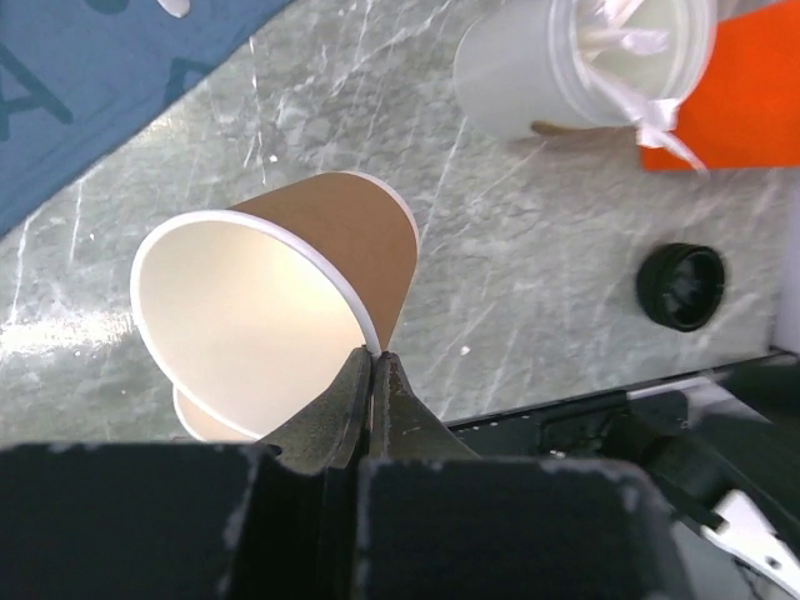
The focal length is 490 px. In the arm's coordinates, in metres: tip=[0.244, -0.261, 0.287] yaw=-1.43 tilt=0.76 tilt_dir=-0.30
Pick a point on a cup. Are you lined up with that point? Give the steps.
Cup: at (256, 294)
Spot straight below the gripper: (338, 324)
Gap right in the image ≈ -0.030 m
Gap up in the image ≈ 0.012 m
Image right, in the arm's axes = (cos(yaw), sin(yaw)) = (cos(-1.43), sin(-1.43)) = (0.140, -0.990)
Image up, in the arm's axes = (-sin(yaw), cos(yaw)) = (0.990, 0.140)
Move = gap right · image right + gap up · image up = -0.030 · (0.140, -0.990) + 0.012 · (0.990, 0.140) = (0.008, 0.031) m
New position = tip + move = (0.244, -0.261) + (0.008, 0.031) = (0.252, -0.230) m
Length of the move = √(0.008² + 0.031²) = 0.032 m
Lined up (within 0.02 m)? 0.032 ≥ 0.02, so no
